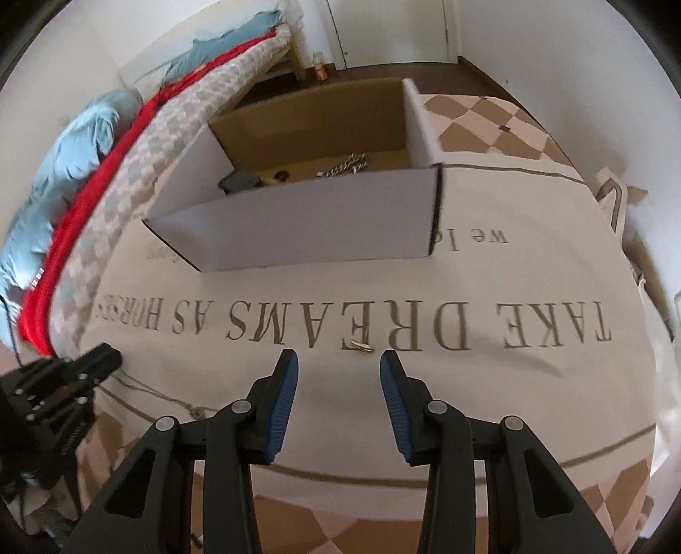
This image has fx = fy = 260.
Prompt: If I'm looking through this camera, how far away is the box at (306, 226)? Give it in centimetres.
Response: 13.6 centimetres

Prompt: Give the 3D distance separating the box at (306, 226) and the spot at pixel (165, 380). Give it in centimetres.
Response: 15.4 centimetres

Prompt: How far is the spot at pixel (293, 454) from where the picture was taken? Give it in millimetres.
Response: 122 millimetres

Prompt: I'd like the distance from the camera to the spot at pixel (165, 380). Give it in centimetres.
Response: 15.9 centimetres

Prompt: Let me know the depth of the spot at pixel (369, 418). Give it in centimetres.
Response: 12.4 centimetres

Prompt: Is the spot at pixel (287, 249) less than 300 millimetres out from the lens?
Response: yes

